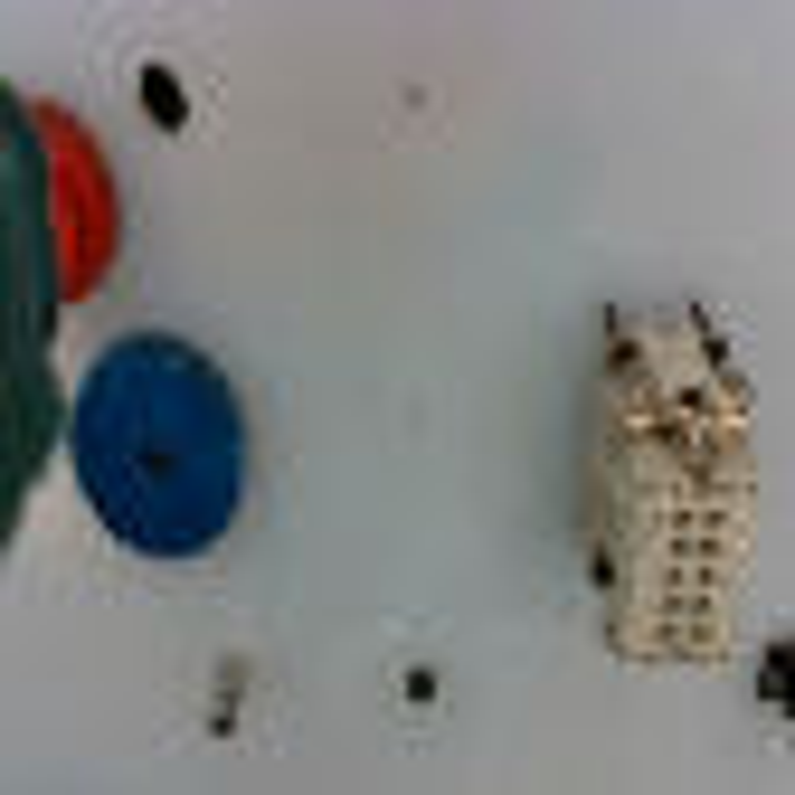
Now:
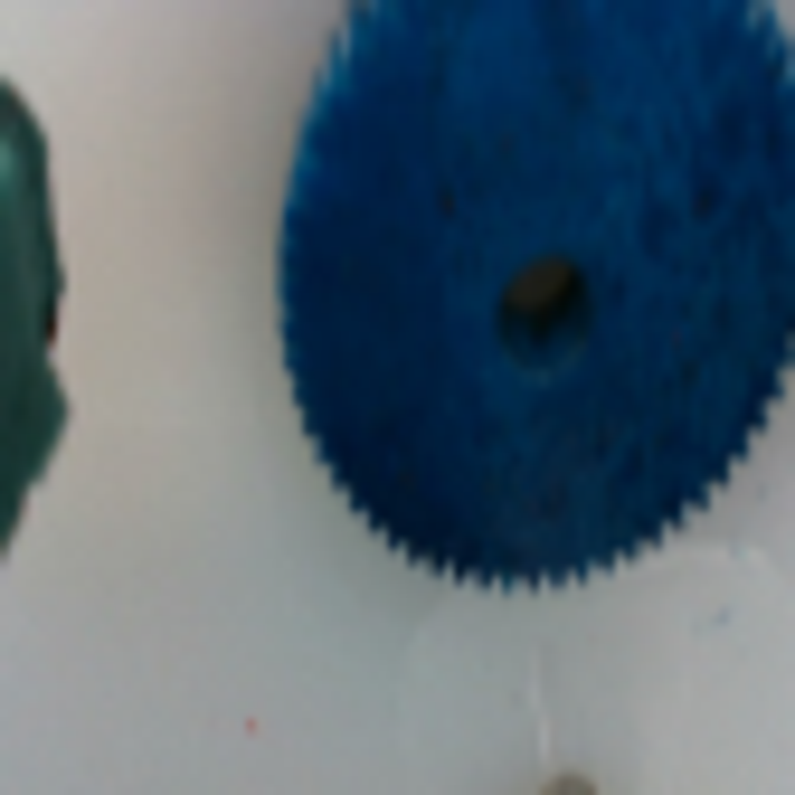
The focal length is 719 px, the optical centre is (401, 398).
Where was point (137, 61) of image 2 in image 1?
out of view
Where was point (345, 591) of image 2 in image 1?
out of view
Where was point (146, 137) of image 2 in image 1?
out of view
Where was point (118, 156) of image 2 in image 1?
out of view
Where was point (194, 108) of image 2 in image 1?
out of view
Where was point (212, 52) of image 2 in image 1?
out of view
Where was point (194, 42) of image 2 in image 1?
out of view
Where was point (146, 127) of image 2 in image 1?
out of view
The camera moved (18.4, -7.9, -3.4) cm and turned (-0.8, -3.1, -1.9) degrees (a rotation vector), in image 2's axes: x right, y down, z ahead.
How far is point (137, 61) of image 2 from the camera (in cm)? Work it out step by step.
Match in image 1: out of view, so can't triangulate
Depth by eye ≈ 19.1 cm
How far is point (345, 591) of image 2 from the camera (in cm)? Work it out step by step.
Match in image 1: out of view, so can't triangulate
Depth by eye ≈ 24.4 cm
